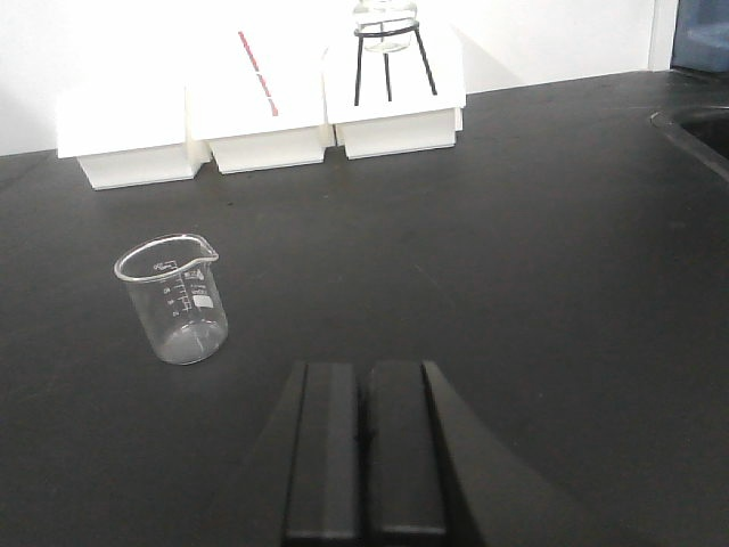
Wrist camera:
Report the depth value at the black bench at (547, 228). Report lengths in inches.
Answer:
Around 18.6 inches.
Checking: how far is the surface at (375, 340) from my camera right now, in inches?
Answer:
Around 14.8 inches.
Guess how far the surface at (596, 441) is from the lens. Report lengths in inches.
Answer:
Around 11.2 inches.
The surface at (296, 205) — depth, in inches?
Answer:
Around 22.9 inches.
How much farther from the camera is the surface at (70, 125) than the surface at (318, 508), in inches?
Answer:
Around 23.5 inches.
How far back from the lens is the surface at (680, 360), in inches?
Answer:
Around 12.7 inches.
i need the depth for the surface at (240, 284)
Report lengths in inches.
Answer:
Around 18.3 inches.
